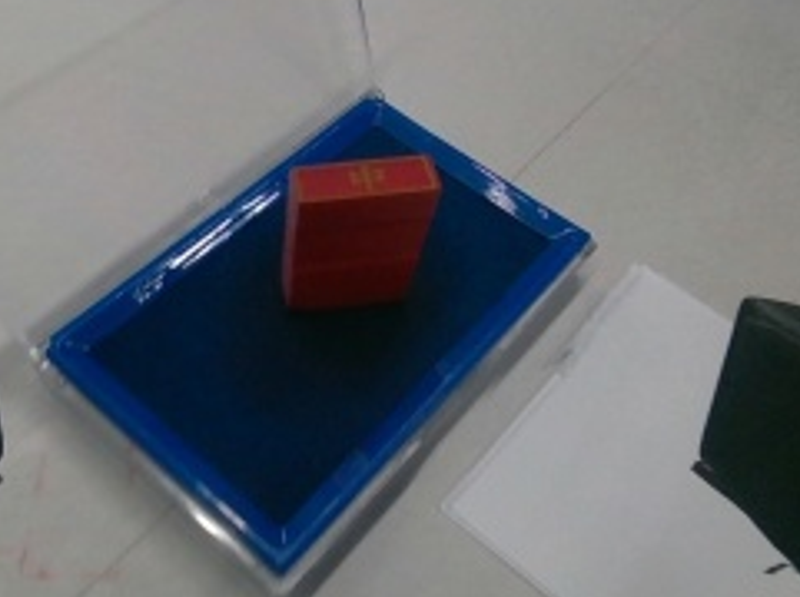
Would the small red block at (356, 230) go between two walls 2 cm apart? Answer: No.
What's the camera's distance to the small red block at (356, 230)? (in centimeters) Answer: Looks like 16.4 cm.
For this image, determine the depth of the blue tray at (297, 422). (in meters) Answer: Somewhere near 0.175 m.
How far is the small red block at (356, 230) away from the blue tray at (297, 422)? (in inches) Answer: Looks like 1.9 in.
